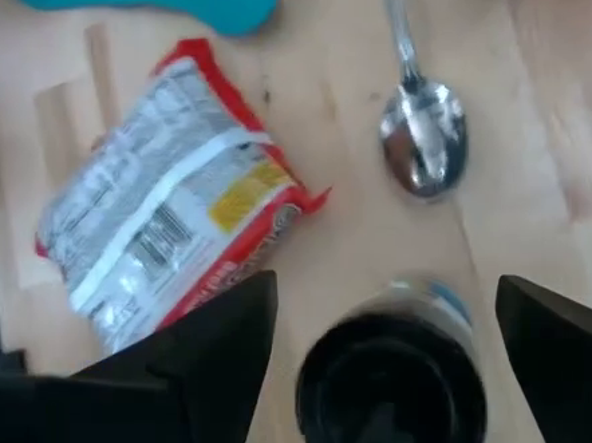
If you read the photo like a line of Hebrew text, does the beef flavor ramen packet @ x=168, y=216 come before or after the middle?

After

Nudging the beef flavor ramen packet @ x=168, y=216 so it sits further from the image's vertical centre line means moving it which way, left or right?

Left

